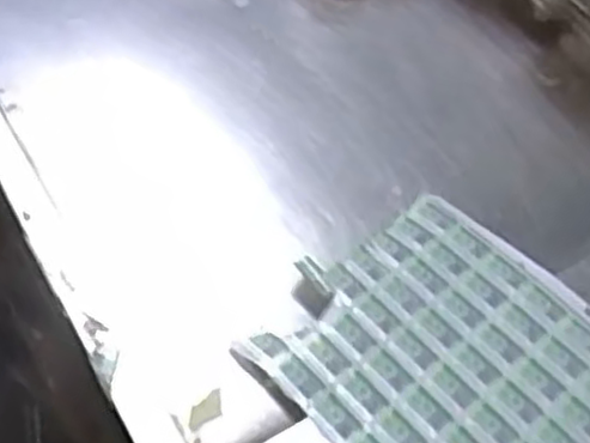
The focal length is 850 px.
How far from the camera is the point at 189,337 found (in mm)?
465

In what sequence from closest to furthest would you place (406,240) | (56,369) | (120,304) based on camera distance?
(120,304)
(406,240)
(56,369)

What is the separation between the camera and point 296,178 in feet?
1.829

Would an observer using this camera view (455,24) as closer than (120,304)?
No

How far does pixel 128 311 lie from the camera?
17.81 inches

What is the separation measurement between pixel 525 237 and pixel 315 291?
0.145 metres

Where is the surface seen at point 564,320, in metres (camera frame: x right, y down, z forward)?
(0.154, 0.056, 0.497)

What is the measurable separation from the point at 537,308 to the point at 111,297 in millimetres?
244

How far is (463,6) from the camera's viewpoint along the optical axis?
66.5cm

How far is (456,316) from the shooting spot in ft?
1.616

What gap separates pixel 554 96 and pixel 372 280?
231mm

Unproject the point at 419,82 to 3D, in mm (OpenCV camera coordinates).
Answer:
(91, -102, 619)

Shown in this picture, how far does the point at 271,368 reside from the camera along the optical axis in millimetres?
466

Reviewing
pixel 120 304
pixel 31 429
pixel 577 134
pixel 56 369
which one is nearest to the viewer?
pixel 120 304

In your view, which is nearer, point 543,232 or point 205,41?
point 543,232

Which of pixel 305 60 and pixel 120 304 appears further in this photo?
pixel 305 60

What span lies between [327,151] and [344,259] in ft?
0.305

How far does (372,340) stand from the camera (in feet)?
1.581

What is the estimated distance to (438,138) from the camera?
0.586m

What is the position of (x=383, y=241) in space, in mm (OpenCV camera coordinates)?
(54, 12, 524)

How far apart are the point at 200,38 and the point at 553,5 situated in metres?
0.256

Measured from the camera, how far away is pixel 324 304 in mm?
491

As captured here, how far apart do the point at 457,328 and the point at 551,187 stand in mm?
141
